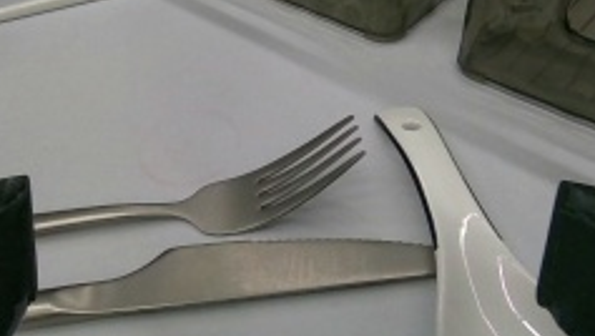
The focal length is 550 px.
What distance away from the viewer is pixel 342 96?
216 mm

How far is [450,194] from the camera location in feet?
0.54

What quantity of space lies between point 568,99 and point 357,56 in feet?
0.26

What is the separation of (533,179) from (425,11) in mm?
96

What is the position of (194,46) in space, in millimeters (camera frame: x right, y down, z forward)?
(-48, -56, 246)

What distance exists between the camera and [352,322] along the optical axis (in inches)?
6.06

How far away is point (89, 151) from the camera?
0.20m

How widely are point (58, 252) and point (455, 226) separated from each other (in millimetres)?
124

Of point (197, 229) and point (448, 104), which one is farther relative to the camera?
point (448, 104)

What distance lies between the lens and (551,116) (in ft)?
0.66

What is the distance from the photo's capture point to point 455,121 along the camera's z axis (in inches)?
8.01

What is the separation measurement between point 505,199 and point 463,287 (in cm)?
4.5

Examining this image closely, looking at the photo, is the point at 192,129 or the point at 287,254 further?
the point at 192,129

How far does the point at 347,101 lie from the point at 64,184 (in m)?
0.11

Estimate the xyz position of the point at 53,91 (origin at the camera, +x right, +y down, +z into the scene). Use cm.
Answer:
(-10.8, -3.4, 23.1)

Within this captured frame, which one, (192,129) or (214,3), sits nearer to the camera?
(192,129)

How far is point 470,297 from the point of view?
0.479ft

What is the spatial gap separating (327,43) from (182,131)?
0.250 ft

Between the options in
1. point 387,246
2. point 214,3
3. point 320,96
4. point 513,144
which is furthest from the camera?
point 214,3

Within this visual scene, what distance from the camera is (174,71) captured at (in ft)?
0.77

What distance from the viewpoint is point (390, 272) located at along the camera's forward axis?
0.16 meters

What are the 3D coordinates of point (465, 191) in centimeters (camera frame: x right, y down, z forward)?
(4.8, 0.7, 16.7)

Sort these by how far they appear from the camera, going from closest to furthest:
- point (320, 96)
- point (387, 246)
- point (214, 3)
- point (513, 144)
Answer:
1. point (387, 246)
2. point (513, 144)
3. point (320, 96)
4. point (214, 3)
